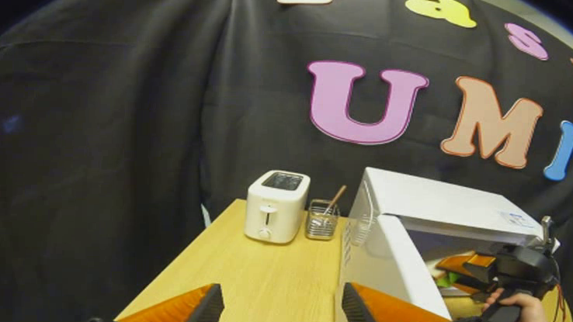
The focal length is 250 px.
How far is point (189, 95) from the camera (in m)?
0.60
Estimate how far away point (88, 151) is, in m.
0.37
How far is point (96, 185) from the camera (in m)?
0.41
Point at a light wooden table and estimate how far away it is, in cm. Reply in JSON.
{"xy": [271, 299], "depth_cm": 40.8}
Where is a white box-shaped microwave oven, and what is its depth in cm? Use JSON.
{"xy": [440, 222], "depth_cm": 31.4}
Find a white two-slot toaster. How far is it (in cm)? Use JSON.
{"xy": [276, 206], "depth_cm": 53.2}
